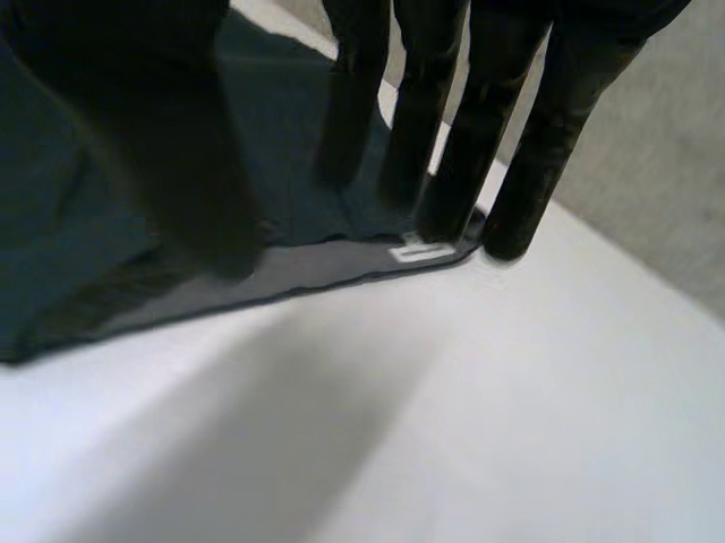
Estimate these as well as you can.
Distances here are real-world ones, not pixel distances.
1. Give me the direct distance from the point at [536, 327] to the point at [721, 141]. Tell me briefly.
Roughly 0.382 m in a straight line.
2. Locate the small white label and estimate the distance from the camera (m).
[418, 252], 0.411 m
3. Range to the point at [700, 45]? Tell me briefly.
Roughly 0.536 m from the viewpoint.
